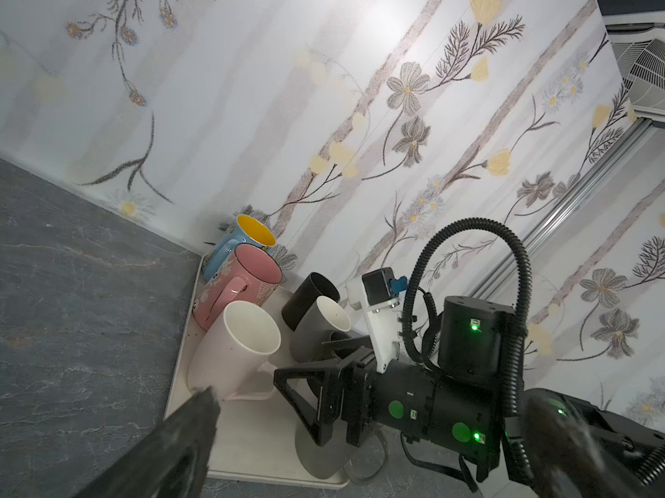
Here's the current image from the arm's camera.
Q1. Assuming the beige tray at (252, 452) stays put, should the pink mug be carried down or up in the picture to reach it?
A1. down

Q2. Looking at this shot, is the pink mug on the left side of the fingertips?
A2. yes

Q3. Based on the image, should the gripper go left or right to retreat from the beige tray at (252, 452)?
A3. right

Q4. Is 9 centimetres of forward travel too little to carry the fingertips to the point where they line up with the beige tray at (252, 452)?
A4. yes

